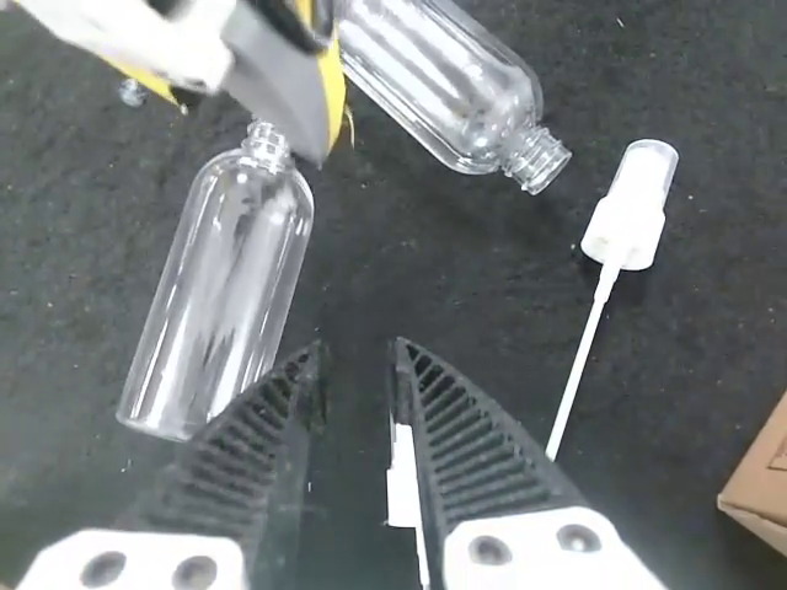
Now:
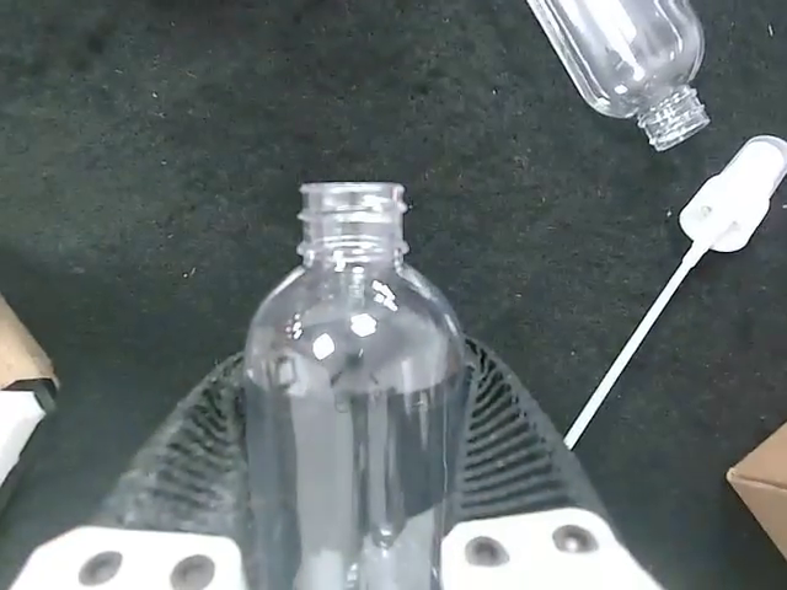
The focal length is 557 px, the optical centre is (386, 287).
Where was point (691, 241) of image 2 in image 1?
[600, 265]
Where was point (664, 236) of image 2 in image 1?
[574, 271]
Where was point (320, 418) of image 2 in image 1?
out of view
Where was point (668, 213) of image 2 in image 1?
[571, 246]
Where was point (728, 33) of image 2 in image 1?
[578, 41]
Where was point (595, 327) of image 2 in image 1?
[534, 388]
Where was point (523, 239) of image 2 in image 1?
[435, 321]
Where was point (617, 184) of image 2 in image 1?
[512, 235]
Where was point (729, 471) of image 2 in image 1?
[718, 498]
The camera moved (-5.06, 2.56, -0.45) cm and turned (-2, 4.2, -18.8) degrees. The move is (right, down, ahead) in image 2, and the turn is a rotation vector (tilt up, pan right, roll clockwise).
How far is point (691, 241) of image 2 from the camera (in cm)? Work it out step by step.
Match in image 1: (600, 265)
Lens distortion: small
With the camera's turn undone = (600, 265) rotated by (2, -4.2, 18.8) degrees = (554, 309)
Disparity in x = 554 - 691 = -137 px
Pixels from centre = 554 - 386 = 168 px
Depth = (focal length · move right - pixels from centre · move ahead) / disparity = (557 · (-5.06) - 168 · (-0.45)) / (-137) = (-2818.42 - (-75.6)) / (-137) = -2742.82 / (-137) = 20.0 cm
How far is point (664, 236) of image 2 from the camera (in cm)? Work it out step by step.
Match in image 1: (574, 271)
Lens distortion: small
With the camera's turn undone = (574, 271) rotated by (2, -4.2, 18.8) degrees = (529, 306)
Disparity in x = 529 - 664 = -135 px
Pixels from centre = 529 - 386 = 143 px
Depth = (focal length · move right - pixels from centre · move ahead) / disparity = (557 · (-5.06) - 143 · (-0.45)) / (-135) = (-2818.42 - (-64.35)) / (-135) = -2754.07 / (-135) = 20.4 cm
